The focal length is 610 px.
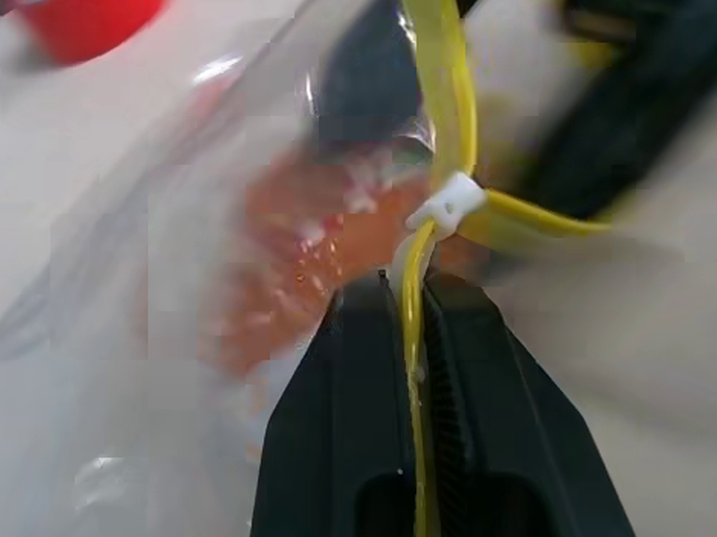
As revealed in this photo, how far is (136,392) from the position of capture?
0.186 metres

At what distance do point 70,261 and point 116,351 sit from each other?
0.213 feet

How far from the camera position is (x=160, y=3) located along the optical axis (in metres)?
0.416

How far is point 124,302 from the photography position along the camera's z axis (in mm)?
214

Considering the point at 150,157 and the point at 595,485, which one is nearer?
the point at 595,485

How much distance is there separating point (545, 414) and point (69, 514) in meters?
0.152

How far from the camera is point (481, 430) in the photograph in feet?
0.204

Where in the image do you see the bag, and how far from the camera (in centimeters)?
(159, 330), 20.0 centimeters

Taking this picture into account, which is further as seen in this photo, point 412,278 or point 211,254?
point 211,254

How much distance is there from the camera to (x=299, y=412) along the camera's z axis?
0.067 metres

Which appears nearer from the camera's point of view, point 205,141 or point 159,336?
point 159,336

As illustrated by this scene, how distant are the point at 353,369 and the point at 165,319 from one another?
0.148 m

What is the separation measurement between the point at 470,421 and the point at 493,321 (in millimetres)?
15

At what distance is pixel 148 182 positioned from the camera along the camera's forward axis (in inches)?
10.36

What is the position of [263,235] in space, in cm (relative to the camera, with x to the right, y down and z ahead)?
(-3.3, -1.1, 21.0)

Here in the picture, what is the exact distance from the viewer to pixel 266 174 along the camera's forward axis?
0.232 m

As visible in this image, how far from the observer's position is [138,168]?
10.81 inches

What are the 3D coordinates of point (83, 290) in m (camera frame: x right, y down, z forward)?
(-0.105, 0.009, 0.228)
